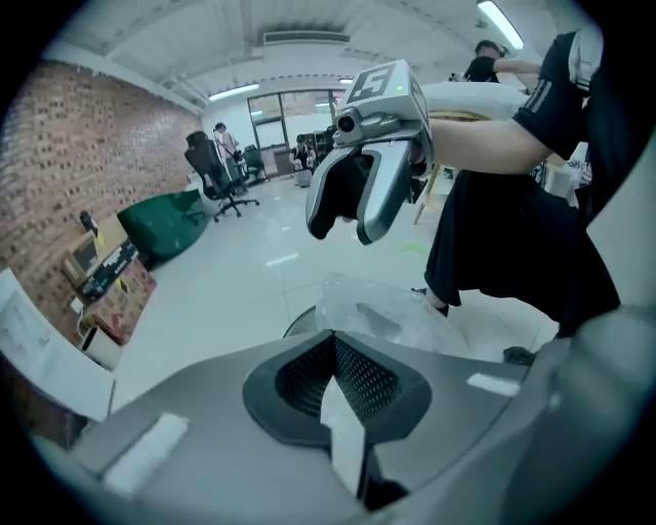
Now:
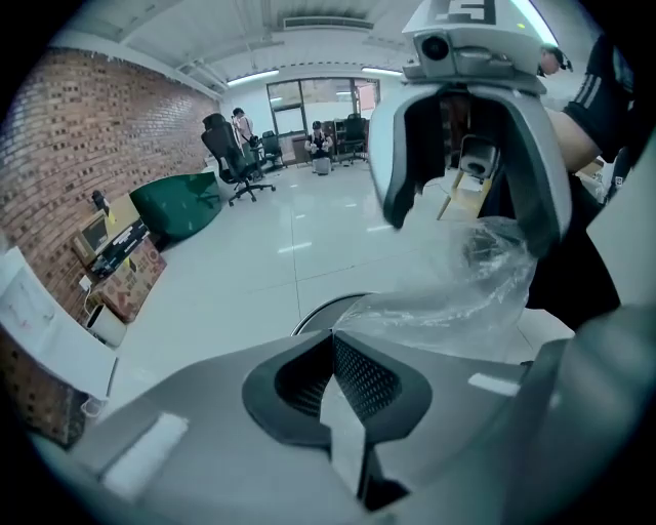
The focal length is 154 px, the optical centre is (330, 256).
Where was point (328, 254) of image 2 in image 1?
[313, 265]
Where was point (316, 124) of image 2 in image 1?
[300, 137]
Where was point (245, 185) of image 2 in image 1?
[229, 200]
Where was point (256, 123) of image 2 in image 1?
[238, 137]
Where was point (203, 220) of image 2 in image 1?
[190, 238]
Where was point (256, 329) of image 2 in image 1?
[250, 340]
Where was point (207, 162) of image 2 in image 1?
[190, 178]
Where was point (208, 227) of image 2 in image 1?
[195, 244]
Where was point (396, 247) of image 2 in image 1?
[378, 253]
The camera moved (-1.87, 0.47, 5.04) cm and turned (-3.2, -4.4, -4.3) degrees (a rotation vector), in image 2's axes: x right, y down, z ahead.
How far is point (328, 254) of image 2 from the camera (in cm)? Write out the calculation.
Match in image 1: (313, 265)
Lens distortion: small
Corrected for the turn = (313, 265) rotated by (3.2, 4.4, 4.3) degrees = (325, 256)
Disparity in x = 325 − 328 = -3 px, too small to triangulate
Depth ≈ 83.2 cm
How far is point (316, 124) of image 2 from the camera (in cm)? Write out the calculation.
Match in image 1: (300, 137)
Lens distortion: too large to triangulate
Depth ≈ 234.3 cm
